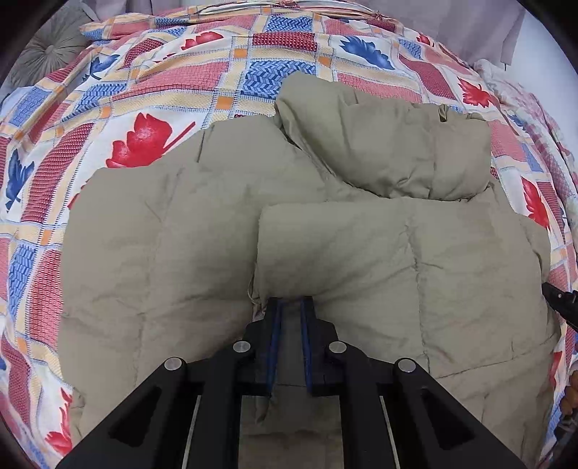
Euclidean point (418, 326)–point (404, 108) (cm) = 19.5
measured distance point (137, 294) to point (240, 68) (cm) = 28.8
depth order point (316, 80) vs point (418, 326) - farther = point (316, 80)
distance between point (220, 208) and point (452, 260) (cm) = 15.2
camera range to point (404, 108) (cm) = 16.6
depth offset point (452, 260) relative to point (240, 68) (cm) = -9.9
